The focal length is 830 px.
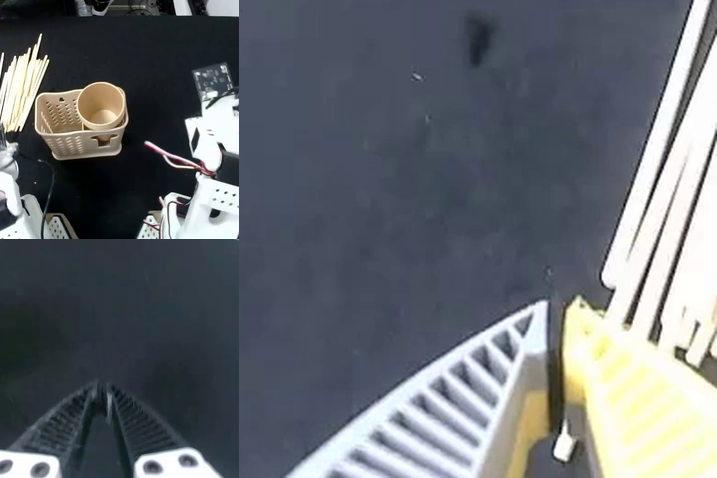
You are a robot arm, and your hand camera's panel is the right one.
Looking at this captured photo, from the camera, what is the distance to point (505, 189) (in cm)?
31.3

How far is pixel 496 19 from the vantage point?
36.6 cm

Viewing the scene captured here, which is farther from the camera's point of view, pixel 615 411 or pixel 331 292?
pixel 331 292

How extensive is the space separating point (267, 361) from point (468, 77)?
0.447 feet

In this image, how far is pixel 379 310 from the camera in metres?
0.308

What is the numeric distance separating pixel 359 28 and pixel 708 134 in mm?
186

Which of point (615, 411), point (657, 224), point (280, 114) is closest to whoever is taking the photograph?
point (615, 411)

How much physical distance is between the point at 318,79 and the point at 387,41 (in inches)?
1.41

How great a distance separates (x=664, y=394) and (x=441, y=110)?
0.848ft

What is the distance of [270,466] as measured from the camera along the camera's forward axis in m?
0.295

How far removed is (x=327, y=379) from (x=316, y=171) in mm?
96

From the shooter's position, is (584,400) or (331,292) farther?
(331,292)

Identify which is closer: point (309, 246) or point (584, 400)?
point (584, 400)

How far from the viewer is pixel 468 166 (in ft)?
1.071

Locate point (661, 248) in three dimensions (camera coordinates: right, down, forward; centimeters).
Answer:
(5.9, 0.3, 26.8)

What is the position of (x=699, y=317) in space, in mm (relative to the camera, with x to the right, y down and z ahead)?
(67, 24, 249)

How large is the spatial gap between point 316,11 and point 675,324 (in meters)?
0.256

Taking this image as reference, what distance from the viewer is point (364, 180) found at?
0.345 m

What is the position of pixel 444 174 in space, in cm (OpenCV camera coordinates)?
(-1.3, -2.5, 32.8)

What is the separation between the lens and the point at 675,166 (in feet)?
0.936

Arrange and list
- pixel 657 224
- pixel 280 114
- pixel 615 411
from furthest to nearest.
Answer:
pixel 280 114 > pixel 657 224 > pixel 615 411

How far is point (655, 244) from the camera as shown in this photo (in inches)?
10.66

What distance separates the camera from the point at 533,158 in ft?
1.036
